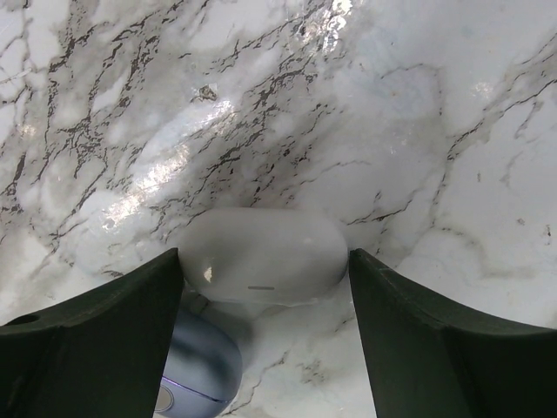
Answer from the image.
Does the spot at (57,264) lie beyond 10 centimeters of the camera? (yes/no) yes
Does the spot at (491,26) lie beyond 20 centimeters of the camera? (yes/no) no
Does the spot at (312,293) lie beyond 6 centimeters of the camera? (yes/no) yes
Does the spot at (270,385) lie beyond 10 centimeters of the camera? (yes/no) yes
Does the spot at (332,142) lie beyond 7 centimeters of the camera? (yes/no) yes
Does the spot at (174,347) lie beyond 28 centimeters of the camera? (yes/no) no
